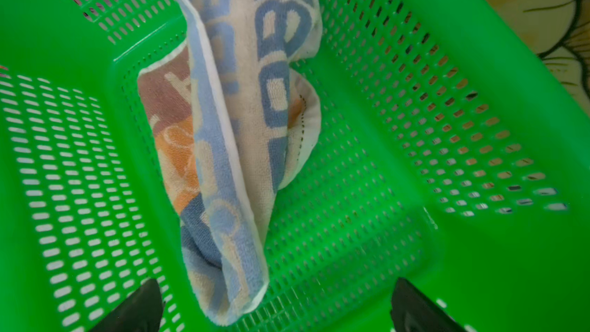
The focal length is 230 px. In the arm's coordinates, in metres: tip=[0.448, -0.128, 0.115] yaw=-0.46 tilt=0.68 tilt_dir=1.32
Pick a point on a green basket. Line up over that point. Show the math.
Green basket: at (418, 153)
Where the gripper would land: (293, 248)
Offset right in the image ≈ 0.092 m
Offset up in the image ≈ 0.065 m
Image right, in the arm's axes = (cos(yaw), sin(yaw)) = (cos(-0.46), sin(-0.46)) = (0.896, -0.444)
Image up, in the arm's axes = (-sin(yaw), cos(yaw)) = (0.444, 0.896)
Move = offset right · image right + offset up · image up = 0.092 · (0.896, -0.444) + 0.065 · (0.444, 0.896) = (0.111, 0.017) m
New position = tip + move = (0.448, -0.128) + (0.111, 0.017) = (0.559, -0.111) m
Distance to move = √(0.111² + 0.017²) = 0.112 m
Lined up to begin with (within 0.02 m)? 0.112 ≥ 0.02, so no
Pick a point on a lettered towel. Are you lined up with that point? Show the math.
Lettered towel: at (237, 125)
Where the gripper would land: (293, 248)
Offset right in the image ≈ -0.029 m
Offset up in the image ≈ 0.078 m
Image right, in the arm's axes = (cos(yaw), sin(yaw)) = (cos(-0.46), sin(-0.46)) = (0.896, -0.444)
Image up, in the arm's axes = (-sin(yaw), cos(yaw)) = (0.444, 0.896)
Move = offset right · image right + offset up · image up = -0.029 · (0.896, -0.444) + 0.078 · (0.444, 0.896) = (0.009, 0.083) m
New position = tip + move = (0.448, -0.128) + (0.009, 0.083) = (0.457, -0.045) m
Distance to move = √(0.009² + 0.083²) = 0.083 m
Lined up (within 0.02 m)? 0.083 ≥ 0.02, so no
